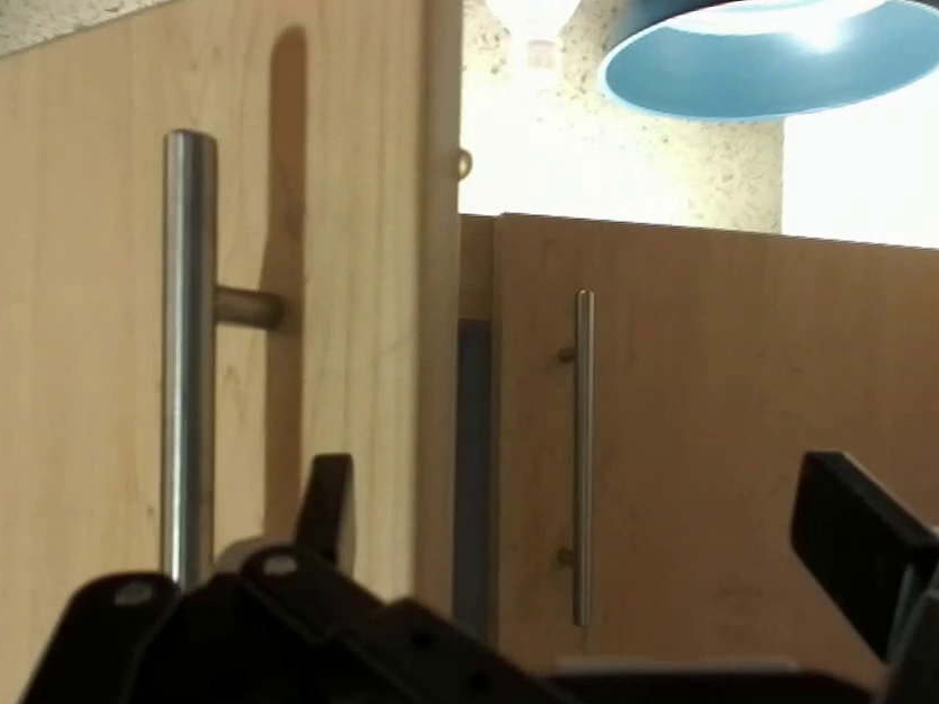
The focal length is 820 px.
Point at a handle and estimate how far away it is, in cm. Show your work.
Position in the image: (578, 355)
Opposite edges: (575, 624), (577, 292)
Size in the image = sqrt((577 - 575)^2 + (624 - 292)^2) = 332 px
True size: about 20.2 cm
Depth = focal length * true size / size in the image = 820 * 20.2 / 332 = 49.9 cm
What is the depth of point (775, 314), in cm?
56.8
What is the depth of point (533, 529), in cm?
52.0
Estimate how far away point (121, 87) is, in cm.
24.9
